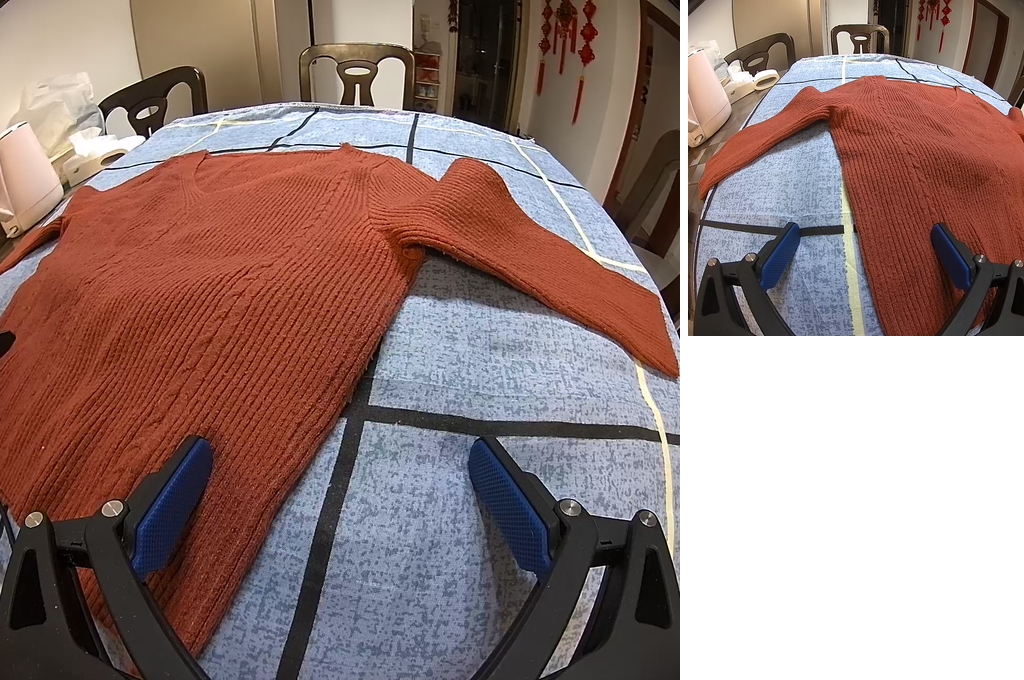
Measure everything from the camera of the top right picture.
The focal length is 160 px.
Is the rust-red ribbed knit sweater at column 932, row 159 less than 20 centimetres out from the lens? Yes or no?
yes
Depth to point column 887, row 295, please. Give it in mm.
That's 75 millimetres.
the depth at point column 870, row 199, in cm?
11.2 centimetres, roughly.
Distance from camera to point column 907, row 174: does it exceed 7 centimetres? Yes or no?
yes
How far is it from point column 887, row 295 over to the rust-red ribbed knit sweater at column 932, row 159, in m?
0.108 metres
